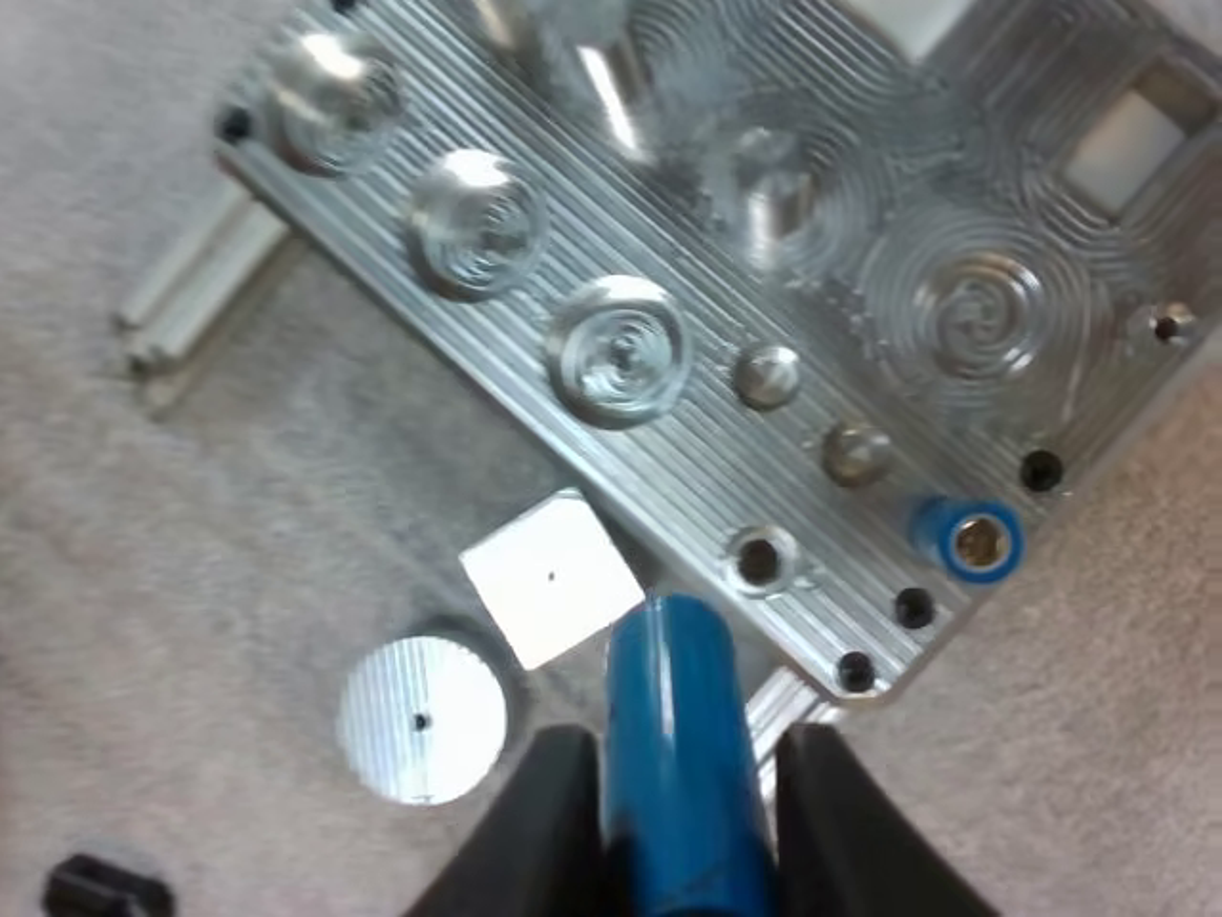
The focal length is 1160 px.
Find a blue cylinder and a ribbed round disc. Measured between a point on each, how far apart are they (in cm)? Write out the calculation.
Blue cylinder: at (969, 535), depth ≈ 25.4 cm
Ribbed round disc: at (422, 711), depth ≈ 34.3 cm
Gap in the image plane ≈ 14.6 cm
Depth gap = 34.3 − 25.4 = 8.9 cm
Straight-line distance = √(gap in the image plane² + depth gap²) = √(14.6² + 8.9²) = 17.1 cm
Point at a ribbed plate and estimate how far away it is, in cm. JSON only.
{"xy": [961, 306], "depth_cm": 29.6}
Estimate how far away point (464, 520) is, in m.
0.370
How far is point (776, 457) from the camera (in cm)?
30.2
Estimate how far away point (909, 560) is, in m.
0.297
